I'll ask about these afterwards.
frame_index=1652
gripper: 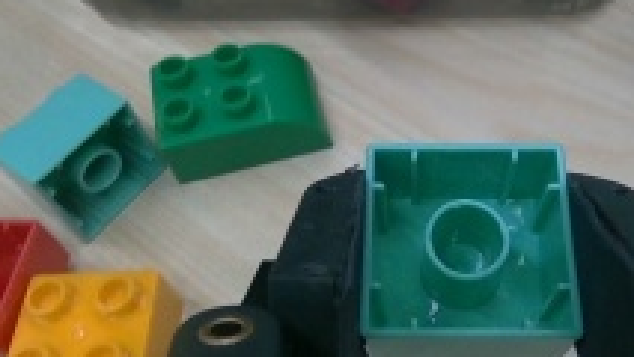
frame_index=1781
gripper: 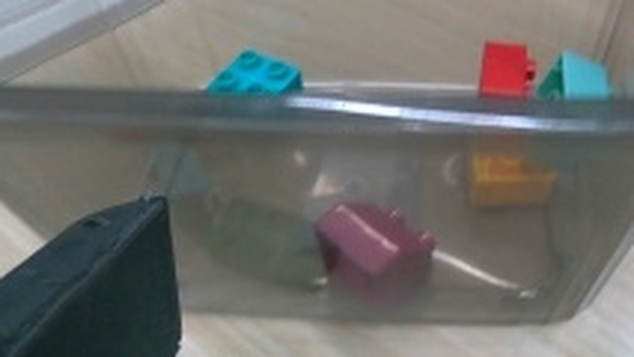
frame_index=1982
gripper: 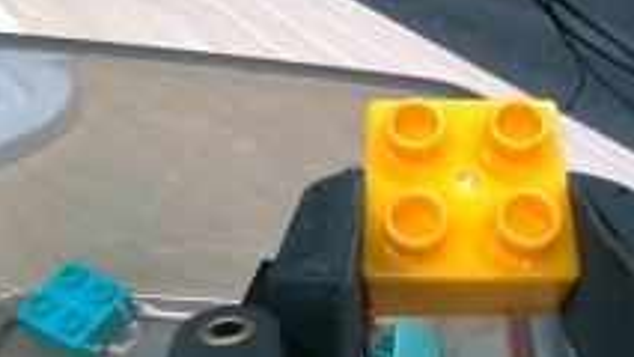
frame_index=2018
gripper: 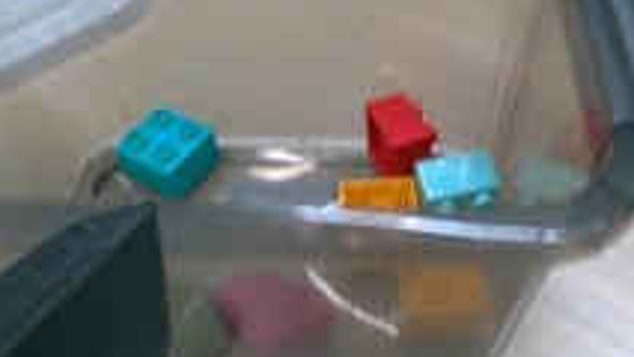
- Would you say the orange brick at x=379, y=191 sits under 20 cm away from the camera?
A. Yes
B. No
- B. No
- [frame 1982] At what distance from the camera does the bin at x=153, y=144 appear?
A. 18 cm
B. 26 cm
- B. 26 cm
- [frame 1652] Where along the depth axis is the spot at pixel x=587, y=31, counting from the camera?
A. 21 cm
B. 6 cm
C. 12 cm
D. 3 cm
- A. 21 cm
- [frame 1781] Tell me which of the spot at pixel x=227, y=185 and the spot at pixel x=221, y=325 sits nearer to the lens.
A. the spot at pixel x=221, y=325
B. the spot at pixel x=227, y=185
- B. the spot at pixel x=227, y=185
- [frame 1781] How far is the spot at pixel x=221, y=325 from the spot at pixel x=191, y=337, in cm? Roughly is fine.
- 1 cm
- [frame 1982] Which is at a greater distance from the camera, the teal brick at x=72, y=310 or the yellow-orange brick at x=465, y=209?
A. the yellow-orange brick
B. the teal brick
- B. the teal brick
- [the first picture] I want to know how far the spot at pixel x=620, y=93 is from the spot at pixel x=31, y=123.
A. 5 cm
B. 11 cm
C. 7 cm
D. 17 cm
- D. 17 cm
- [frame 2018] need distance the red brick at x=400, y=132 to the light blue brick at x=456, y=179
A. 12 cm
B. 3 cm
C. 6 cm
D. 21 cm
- B. 3 cm
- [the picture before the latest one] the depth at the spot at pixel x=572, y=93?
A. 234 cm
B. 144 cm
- B. 144 cm
